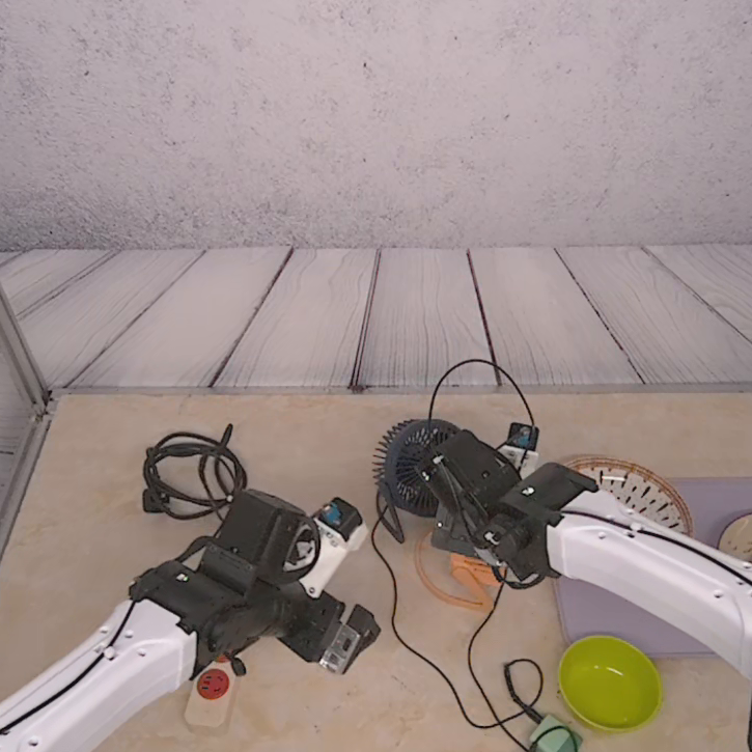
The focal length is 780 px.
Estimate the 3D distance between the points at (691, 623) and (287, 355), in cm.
81.1
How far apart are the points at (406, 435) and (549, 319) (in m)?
0.321
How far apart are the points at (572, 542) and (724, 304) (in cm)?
72.9
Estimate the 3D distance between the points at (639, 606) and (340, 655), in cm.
28.8
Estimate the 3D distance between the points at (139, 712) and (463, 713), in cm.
46.1
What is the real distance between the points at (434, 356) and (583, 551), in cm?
67.2
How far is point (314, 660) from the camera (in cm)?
73.0
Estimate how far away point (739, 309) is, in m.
1.163
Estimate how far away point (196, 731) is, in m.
0.882
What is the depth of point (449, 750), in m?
0.876
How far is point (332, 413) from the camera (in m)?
1.218
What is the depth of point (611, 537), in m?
0.582
